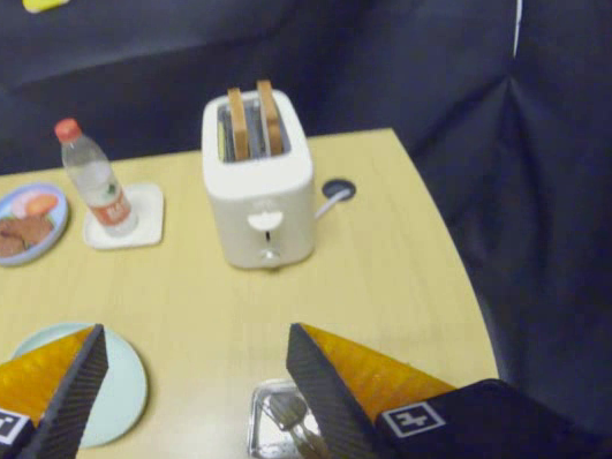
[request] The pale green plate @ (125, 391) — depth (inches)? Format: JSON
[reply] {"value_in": 14.3}
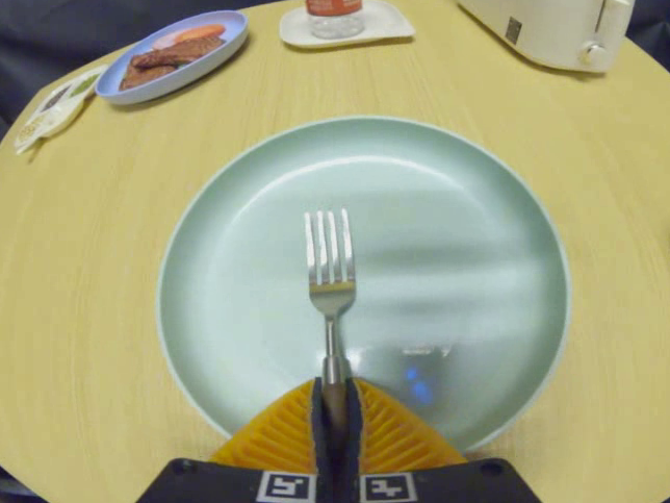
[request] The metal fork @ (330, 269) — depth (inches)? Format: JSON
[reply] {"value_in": 6.9}
